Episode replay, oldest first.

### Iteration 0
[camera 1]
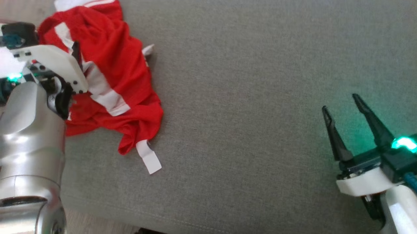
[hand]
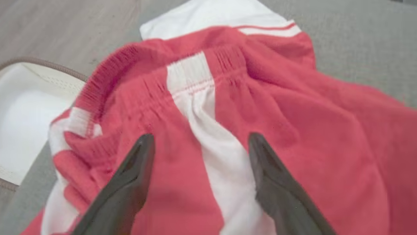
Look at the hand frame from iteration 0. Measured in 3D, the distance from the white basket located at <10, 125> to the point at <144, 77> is 0.53 meters.

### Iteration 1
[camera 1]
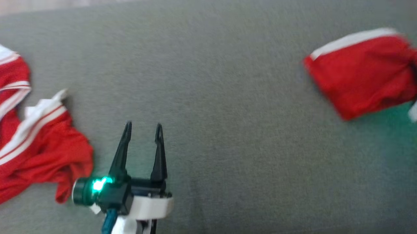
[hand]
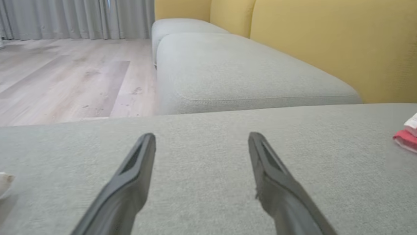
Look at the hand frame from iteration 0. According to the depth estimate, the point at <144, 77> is 0.13 meters from the camera.
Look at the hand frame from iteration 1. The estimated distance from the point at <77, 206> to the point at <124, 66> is 2.04 meters.
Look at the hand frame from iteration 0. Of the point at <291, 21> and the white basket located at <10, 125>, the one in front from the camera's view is the point at <291, 21>.
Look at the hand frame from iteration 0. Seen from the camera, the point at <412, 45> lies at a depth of 0.18 meters.
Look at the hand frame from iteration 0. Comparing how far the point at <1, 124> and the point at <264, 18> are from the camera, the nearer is the point at <264, 18>.
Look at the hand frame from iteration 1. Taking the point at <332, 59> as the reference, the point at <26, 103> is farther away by 0.43 meters.
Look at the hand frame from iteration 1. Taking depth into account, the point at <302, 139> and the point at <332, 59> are 0.67 meters apart.
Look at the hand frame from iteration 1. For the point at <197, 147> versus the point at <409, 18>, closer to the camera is the point at <197, 147>.
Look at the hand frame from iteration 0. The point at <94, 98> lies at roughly 0.15 meters from the camera.
